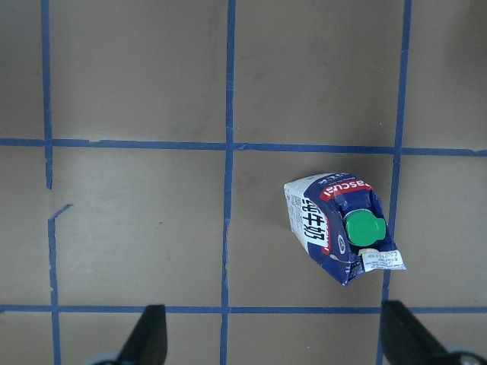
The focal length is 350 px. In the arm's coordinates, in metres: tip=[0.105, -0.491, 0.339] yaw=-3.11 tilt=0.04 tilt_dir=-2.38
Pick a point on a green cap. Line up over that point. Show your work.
Green cap: at (366, 228)
Spot straight below the gripper: (247, 207)
Offset right in the picture: about 0.099 m
Offset up in the picture: about 0.006 m (measured parallel to the ground, though from here the point appears below the landing spot)
Picture right, in the arm's axes = (cos(yaw), sin(yaw)) = (cos(-3.11), sin(-3.11)) = (-1.000, -0.032)
Picture up, in the arm's axes = (-sin(yaw), cos(yaw)) = (0.032, -1.000)
Move = offset right * picture right + offset up * picture up = 0.099 * (-1.000, -0.032) + 0.006 * (0.032, -1.000) = (-0.099, -0.009) m
Goal = tip + move = (0.105, -0.491) + (-0.099, -0.009) = (0.006, -0.500) m
Length of the move = sqrt((-0.099)^2 + (-0.009)^2) = 0.099 m
Lined up already (within 0.02 m)? 0.099 >= 0.02, so no
